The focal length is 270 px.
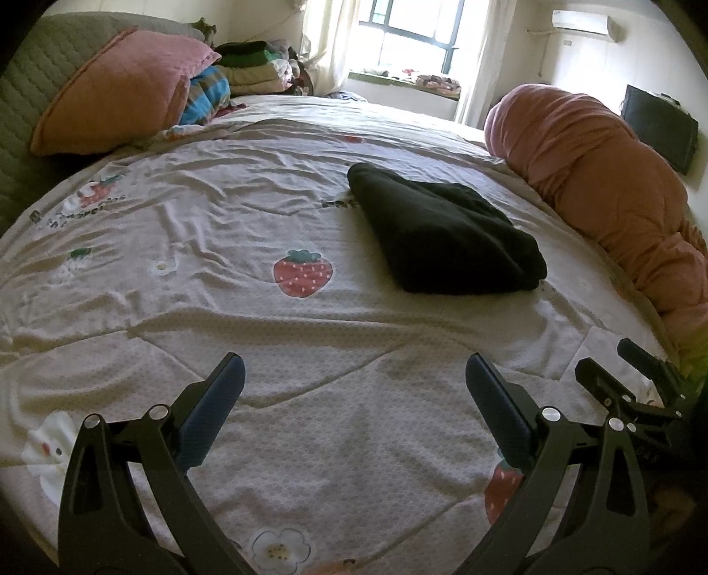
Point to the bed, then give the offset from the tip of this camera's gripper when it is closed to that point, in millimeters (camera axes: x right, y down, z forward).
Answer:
[221,230], offset (-154, -95, 160)

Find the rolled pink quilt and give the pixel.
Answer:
(611,186)

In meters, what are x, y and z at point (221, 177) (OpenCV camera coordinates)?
(-0.213, -0.169, 0.384)

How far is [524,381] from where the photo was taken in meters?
0.19

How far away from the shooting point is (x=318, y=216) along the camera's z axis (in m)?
0.34

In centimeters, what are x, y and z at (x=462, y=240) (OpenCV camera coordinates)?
(10.0, -3.8, 23.5)

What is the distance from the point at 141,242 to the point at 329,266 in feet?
0.74

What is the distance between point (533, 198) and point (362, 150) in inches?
17.25

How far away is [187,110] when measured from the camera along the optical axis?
1.629ft

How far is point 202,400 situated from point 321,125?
2.550 feet

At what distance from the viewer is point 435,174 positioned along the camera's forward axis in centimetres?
54.4

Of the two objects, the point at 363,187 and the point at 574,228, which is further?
the point at 574,228

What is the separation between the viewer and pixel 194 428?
0.06 m

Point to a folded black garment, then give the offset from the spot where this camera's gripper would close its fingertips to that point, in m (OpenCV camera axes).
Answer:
[447,230], offset (0.085, -0.081, 0.103)

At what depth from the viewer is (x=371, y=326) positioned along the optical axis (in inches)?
8.24

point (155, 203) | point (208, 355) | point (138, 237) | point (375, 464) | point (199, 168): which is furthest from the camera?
point (199, 168)

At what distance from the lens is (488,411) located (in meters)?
0.09

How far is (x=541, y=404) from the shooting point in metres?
0.17

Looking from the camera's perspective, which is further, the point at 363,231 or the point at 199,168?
the point at 199,168

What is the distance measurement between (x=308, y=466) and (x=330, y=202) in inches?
12.84
